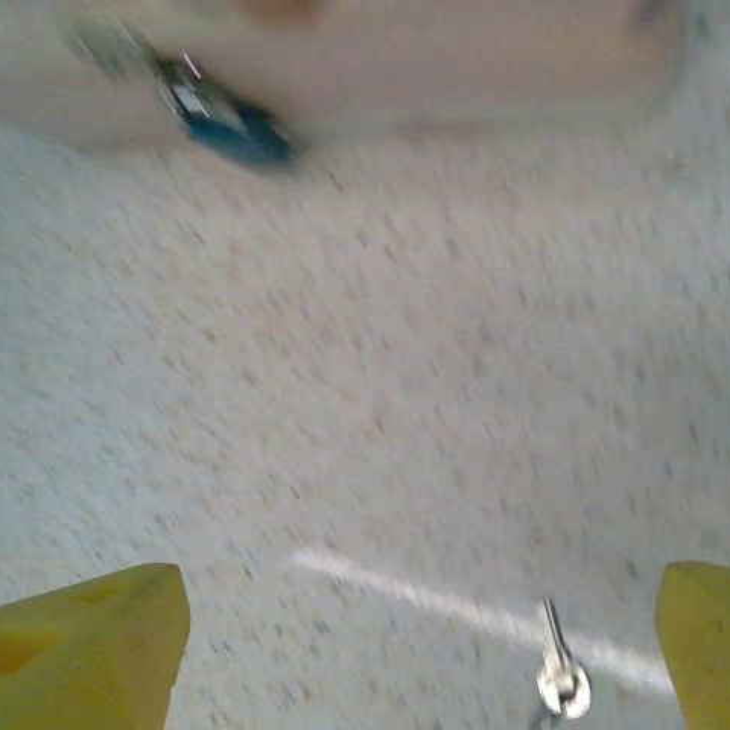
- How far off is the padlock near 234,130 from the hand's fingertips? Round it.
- Approximately 14 centimeters
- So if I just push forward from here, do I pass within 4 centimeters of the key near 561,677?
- No
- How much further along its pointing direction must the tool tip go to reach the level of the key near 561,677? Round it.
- Approximately 4 centimeters
